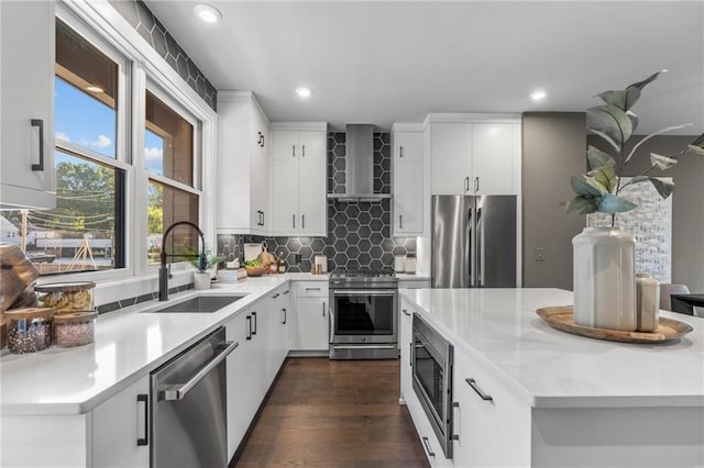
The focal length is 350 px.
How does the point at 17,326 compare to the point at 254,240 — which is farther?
the point at 254,240

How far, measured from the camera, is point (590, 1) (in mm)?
1978

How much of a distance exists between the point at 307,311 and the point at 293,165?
170 centimetres

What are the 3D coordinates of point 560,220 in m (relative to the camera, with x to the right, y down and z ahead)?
(2.25, -0.15, 3.72)

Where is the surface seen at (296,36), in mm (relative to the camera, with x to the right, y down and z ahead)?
(-372, -1321, 2312)

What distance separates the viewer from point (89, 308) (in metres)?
1.26

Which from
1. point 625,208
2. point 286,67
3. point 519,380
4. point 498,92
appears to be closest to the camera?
point 519,380

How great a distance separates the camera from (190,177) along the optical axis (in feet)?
9.92

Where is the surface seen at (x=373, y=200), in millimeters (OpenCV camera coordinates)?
(270, -423, 4355)

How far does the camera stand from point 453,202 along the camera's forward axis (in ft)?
12.3

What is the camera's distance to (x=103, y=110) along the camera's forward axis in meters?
1.86

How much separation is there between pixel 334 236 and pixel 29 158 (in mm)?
3494

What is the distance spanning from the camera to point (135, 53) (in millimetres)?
1983

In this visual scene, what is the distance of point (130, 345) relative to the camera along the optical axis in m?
1.20

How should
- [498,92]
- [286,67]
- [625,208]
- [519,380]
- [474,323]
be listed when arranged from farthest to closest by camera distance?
[498,92], [286,67], [474,323], [625,208], [519,380]

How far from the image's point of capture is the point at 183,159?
9.39 feet

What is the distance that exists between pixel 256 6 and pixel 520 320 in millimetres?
2168

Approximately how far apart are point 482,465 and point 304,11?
2369 millimetres

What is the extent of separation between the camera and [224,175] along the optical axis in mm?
3252

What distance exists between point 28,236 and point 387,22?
2.18 m

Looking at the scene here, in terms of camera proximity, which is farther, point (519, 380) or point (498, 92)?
point (498, 92)

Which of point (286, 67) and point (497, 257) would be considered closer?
point (286, 67)

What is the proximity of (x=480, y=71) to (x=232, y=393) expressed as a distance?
2.92 meters
